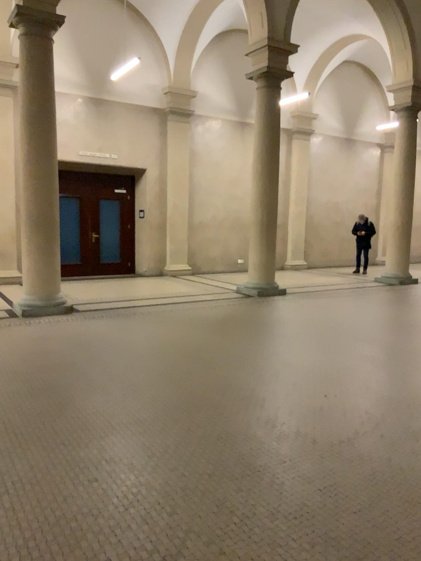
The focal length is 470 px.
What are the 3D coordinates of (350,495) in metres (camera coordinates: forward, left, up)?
(2.41, -0.73, -1.14)

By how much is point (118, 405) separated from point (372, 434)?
1.81 meters

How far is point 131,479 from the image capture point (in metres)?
2.50

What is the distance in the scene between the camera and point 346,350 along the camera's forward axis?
4895 mm

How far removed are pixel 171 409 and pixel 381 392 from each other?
1.74 metres

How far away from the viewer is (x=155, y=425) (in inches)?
125

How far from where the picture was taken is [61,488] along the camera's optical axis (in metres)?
2.40

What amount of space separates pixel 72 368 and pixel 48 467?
174 cm

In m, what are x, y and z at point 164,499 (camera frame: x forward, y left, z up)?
(2.33, 0.23, -1.12)

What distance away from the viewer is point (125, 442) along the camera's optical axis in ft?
9.55

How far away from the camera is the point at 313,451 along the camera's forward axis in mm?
2854

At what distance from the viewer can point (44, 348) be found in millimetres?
4922

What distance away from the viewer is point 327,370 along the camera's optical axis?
4328 mm

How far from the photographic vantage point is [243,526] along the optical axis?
215cm

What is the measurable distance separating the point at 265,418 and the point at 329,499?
97 cm

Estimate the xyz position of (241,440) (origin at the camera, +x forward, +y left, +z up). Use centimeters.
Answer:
(297, -20, -106)
